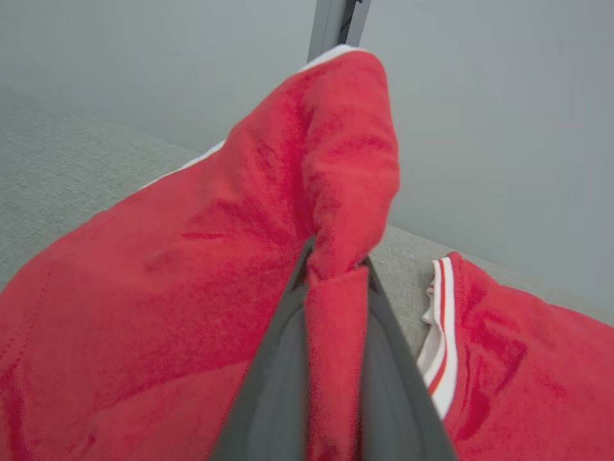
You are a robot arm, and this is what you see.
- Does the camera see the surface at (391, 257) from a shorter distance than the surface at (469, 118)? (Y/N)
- Y
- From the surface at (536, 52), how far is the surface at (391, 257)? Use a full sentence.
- Measured point to point, the surface at (536, 52) and the surface at (391, 257) are 32.9 cm apart.
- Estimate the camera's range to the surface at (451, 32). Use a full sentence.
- From the lens, the surface at (451, 32) is about 36.4 cm away.
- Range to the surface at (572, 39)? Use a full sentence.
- Seen from the camera, the surface at (572, 39) lies at a depth of 32.3 cm.
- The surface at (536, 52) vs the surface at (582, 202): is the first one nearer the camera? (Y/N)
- Y
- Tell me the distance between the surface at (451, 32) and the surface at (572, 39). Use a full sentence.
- The estimated distance from the surface at (572, 39) to the surface at (451, 32) is 13.7 cm.
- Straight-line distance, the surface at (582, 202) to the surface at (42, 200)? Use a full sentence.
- The direct distance between the surface at (582, 202) and the surface at (42, 200) works out to 63.1 cm.
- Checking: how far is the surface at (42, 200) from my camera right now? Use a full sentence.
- The distance from the camera to the surface at (42, 200) is 20.6 cm.
